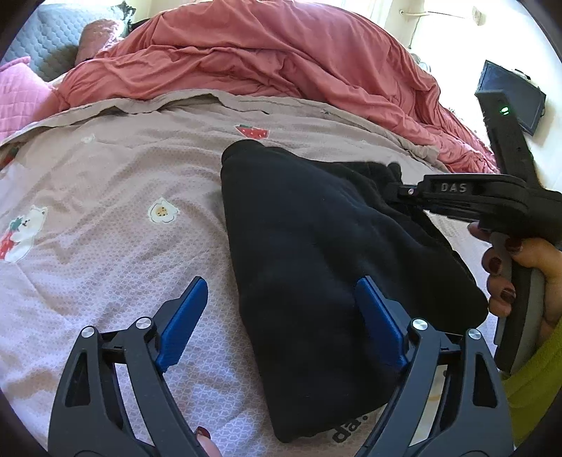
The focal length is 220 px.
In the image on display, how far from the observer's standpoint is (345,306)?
0.11 m

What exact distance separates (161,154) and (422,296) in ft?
1.03

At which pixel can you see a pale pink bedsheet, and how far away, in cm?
[105, 246], 14.2 cm

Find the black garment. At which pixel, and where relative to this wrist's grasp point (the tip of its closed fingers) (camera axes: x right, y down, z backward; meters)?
(309,246), offset (0.018, -0.021, -0.005)

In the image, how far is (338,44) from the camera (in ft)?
1.43

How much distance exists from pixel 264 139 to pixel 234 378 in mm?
322

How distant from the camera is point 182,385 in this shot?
91 millimetres

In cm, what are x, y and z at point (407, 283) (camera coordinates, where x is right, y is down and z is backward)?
(8.9, 4.2, -12.9)

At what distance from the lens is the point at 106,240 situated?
0.15 m

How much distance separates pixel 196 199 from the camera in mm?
210

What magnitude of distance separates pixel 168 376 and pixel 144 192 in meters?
0.18

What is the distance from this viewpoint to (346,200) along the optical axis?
163mm

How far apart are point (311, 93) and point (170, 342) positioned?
0.60 metres

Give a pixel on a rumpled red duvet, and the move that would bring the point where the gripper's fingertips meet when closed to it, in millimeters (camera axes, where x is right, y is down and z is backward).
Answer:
[281, 56], offset (2, -472, -312)

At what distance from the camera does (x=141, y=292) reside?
128 millimetres

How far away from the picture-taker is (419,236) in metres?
0.15

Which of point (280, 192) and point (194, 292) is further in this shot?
point (280, 192)

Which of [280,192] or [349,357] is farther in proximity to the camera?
[280,192]

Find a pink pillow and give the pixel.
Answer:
(18, 95)

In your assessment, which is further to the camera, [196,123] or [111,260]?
[196,123]

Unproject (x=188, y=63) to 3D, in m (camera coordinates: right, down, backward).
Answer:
(-0.221, -0.383, -0.375)
